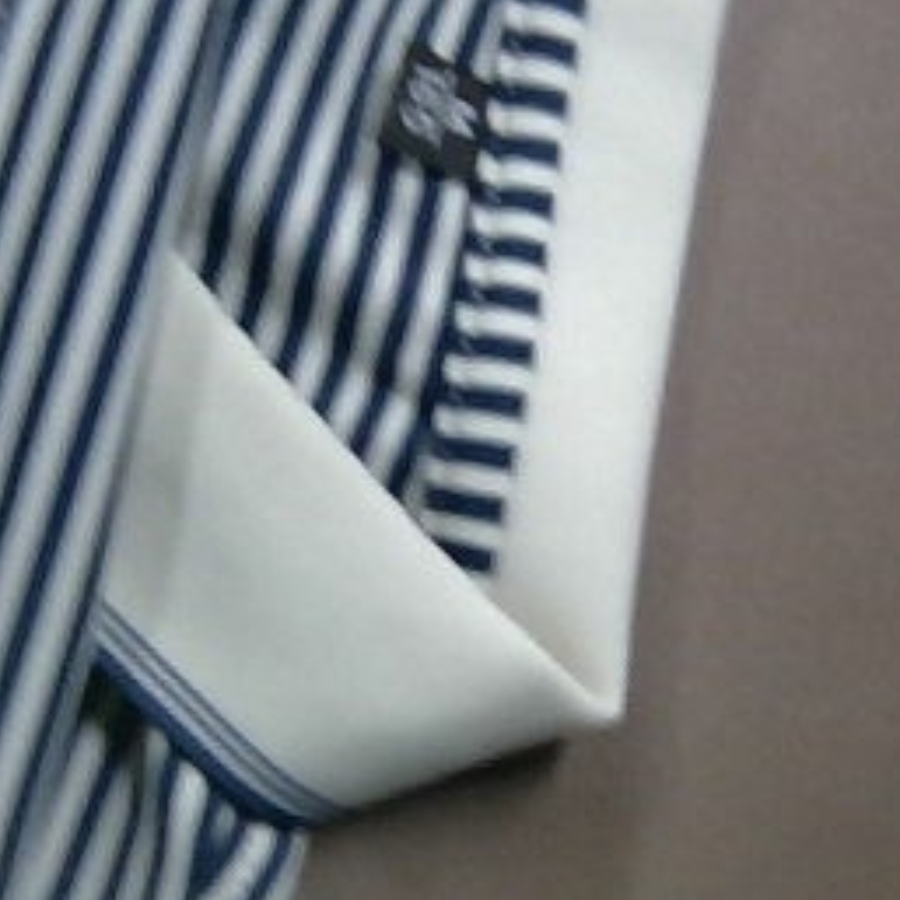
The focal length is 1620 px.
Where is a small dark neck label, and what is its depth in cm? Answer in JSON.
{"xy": [432, 120], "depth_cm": 20.6}
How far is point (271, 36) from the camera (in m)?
0.203
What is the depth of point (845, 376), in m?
0.225
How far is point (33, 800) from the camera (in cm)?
18.9
